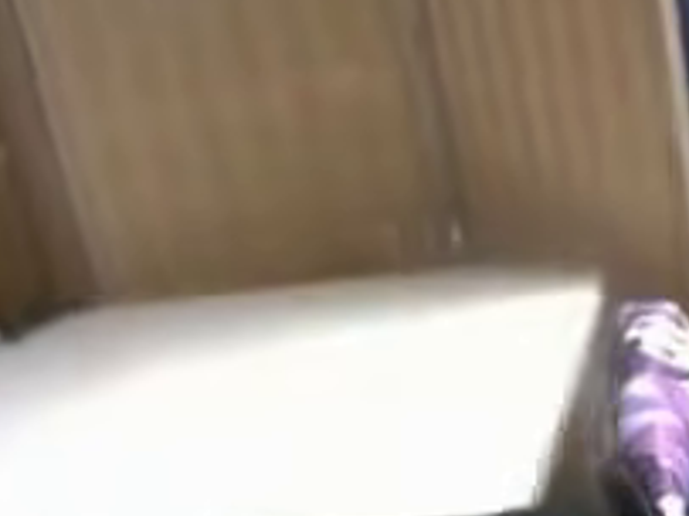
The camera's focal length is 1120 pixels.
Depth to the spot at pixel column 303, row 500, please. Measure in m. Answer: About 0.80 meters
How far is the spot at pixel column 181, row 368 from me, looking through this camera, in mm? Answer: About 1162 millimeters
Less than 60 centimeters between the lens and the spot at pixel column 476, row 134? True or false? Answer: False
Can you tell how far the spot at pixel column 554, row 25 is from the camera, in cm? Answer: About 119 centimeters
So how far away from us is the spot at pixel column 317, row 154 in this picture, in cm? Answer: About 155 centimeters
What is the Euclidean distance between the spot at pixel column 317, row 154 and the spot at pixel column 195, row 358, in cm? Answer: About 45 centimeters
